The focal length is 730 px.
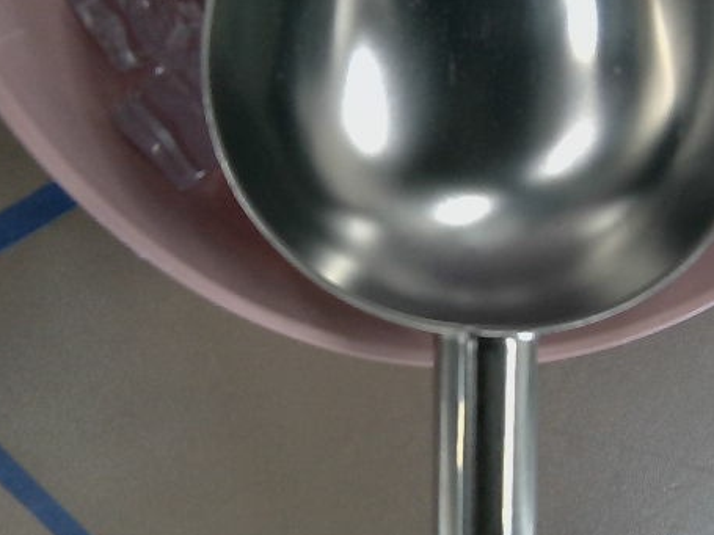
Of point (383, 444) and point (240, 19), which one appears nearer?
point (240, 19)

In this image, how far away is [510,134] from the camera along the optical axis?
0.13 metres

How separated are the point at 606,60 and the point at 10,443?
0.743 ft

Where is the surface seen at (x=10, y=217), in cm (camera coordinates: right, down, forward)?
(-10.4, -1.5, 22.7)

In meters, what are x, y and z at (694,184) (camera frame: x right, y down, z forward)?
(0.062, -0.015, 0.130)

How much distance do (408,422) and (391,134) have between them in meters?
0.16

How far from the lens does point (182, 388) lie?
9.97 inches

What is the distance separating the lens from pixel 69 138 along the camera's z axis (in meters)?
0.13

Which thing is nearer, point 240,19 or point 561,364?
point 240,19

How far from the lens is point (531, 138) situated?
0.13 meters

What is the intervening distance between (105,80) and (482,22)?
0.251 ft

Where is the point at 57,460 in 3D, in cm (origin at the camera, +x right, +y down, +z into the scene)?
(-10.4, 6.7, 25.8)

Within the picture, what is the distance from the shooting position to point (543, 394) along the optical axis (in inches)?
10.58

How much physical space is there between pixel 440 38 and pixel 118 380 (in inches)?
6.74

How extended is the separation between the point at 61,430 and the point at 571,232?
19.7 centimetres

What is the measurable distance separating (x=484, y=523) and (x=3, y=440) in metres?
0.20

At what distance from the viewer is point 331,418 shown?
263 mm

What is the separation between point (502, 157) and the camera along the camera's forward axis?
0.13 metres

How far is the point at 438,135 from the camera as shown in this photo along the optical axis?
0.440ft

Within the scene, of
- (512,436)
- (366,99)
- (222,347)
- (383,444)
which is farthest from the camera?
(383,444)

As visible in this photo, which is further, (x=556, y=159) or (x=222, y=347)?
(x=222, y=347)

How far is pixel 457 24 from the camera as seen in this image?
0.13m

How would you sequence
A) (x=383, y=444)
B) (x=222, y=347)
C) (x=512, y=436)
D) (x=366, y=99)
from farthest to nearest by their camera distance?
(x=383, y=444), (x=222, y=347), (x=366, y=99), (x=512, y=436)
